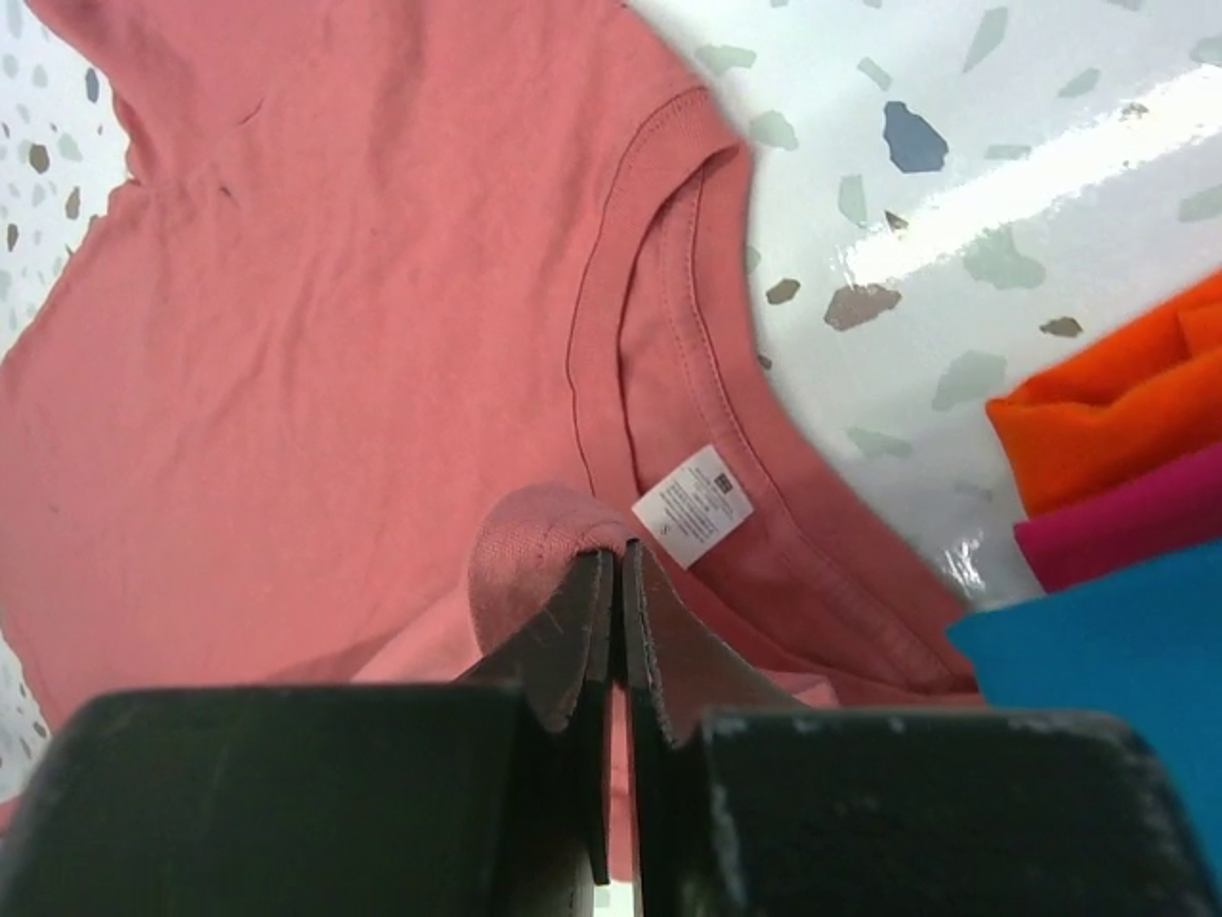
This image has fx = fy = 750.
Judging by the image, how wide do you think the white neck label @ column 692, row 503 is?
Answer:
0.031 m.
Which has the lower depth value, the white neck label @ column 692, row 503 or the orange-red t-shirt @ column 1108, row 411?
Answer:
The orange-red t-shirt.
